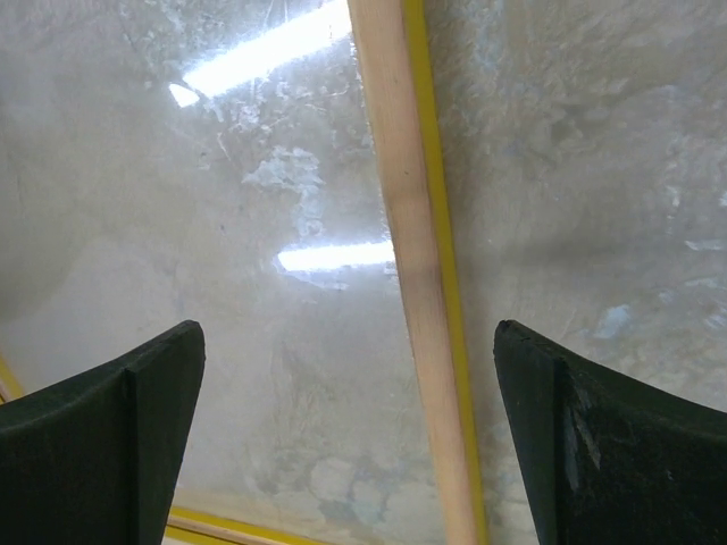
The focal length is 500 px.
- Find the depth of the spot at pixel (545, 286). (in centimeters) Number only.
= 17.0
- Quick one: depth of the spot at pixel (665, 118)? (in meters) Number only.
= 0.134
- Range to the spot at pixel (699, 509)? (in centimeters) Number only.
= 6.3
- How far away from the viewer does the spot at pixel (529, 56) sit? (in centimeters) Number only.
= 13.8
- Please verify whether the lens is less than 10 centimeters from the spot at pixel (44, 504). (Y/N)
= Y.
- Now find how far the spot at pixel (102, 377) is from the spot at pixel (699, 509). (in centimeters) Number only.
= 10.1
